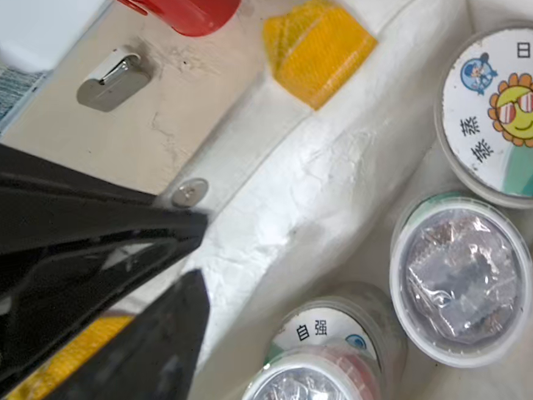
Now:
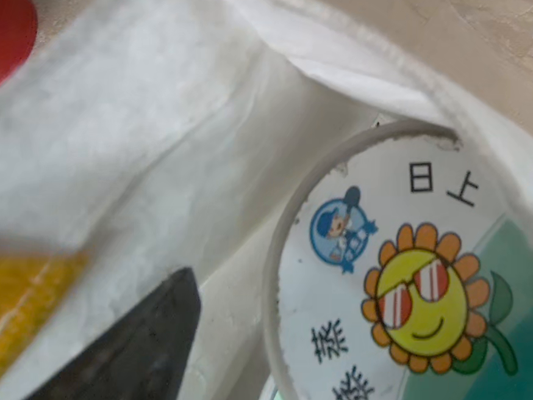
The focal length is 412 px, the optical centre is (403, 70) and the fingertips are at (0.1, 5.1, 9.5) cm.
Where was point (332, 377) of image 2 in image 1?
[470, 143]
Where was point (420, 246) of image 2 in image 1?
[522, 85]
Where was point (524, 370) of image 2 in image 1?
out of view
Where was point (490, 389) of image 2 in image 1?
out of view
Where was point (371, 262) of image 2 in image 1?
[493, 90]
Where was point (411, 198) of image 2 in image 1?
[517, 60]
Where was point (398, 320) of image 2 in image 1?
[507, 119]
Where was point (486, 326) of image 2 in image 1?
out of view
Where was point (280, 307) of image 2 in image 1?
[443, 108]
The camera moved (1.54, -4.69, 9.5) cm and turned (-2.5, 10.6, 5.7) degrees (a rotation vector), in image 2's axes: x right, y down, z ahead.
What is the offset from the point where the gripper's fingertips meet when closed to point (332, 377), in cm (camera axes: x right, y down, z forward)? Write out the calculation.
Same point in image 1: (470, 143)
Lens distortion: small
Corrected for the turn = (470, 143) rotated by (2.5, -10.6, -5.7) degrees = (399, 121)
Parallax in y = 121 - 377 = -256 px
Pixels from centre = 121 - 70 = 51 px
Depth = (focal length × move down - pixels from centre × move ahead) / parallax = (412 × (-4.69) - 51 × 9.5) / (-256) = (-1932.28 - 484.5) / (-256) = -2416.78 / (-256) = 9.4 cm
Right of the camera ≈ -1.6 cm
Down from the camera ≈ 6.5 cm
From the fingertips = (right, down, depth) - fingertips = (-1.6, 6.5, 9.4) - (0.1, 5.1, 9.5) = (-1.7, 1.4, -0.1) cm
If I closed now, would that point be between the fingertips? maybe
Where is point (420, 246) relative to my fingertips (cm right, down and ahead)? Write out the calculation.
Same point in image 1: (522, 85)
Lens distortion: small
Corrected for the turn = (522, 85) rotated by (2.5, -10.6, -5.7) degrees = (443, 59)
Parallax in y = 59 - 246 = -187 px
Pixels from centre = 59 - 70 = -11 px
Depth = (focal length × move down - pixels from centre × move ahead) / parallax = (412 × (-4.69) - (-11) × 9.5) / (-187) = (-1932.28 - (-104.5)) / (-187) = -1827.78 / (-187) = 9.8 cm
Right of the camera ≈ 0.4 cm
Down from the camera ≈ 3.9 cm
From the fingertips = (right, down, depth) - fingertips = (0.4, 3.9, 9.8) - (0.1, 5.1, 9.5) = (0.3, -1.2, 0.3) cm
If I closed now, would that point be between the fingertips? maybe
